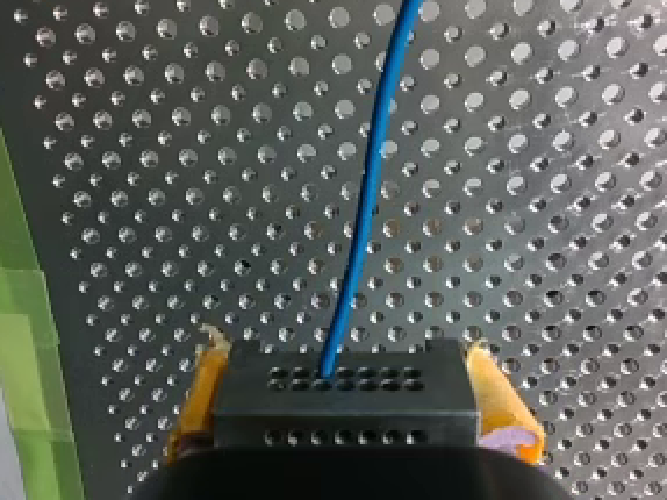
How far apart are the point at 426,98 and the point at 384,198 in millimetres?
52

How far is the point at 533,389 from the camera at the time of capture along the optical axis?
1.241 ft

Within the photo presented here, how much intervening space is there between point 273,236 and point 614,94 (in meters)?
0.176

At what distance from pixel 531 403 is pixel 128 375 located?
0.229 metres

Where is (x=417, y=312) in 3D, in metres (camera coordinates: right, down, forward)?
(0.044, 0.033, 0.369)

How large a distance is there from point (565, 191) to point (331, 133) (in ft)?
0.379

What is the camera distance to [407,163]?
343 millimetres

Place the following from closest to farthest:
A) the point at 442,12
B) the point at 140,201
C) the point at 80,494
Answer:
the point at 442,12, the point at 140,201, the point at 80,494

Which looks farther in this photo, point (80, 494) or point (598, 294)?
point (80, 494)

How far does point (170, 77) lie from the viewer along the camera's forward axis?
338mm

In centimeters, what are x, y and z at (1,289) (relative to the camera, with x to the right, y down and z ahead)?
(-18.7, 2.2, 39.4)

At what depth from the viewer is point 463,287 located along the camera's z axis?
1.181 feet

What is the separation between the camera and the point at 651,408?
374 millimetres

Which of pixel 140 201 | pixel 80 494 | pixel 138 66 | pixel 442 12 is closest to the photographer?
pixel 442 12

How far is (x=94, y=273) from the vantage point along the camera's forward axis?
0.383m

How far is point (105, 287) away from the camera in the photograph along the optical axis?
15.16 inches

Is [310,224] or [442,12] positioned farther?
[310,224]

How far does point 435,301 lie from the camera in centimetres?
36.5

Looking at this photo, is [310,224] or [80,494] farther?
[80,494]

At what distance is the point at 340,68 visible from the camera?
326mm

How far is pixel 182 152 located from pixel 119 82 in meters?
0.043

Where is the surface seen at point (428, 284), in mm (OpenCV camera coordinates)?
(49, 18, 362)
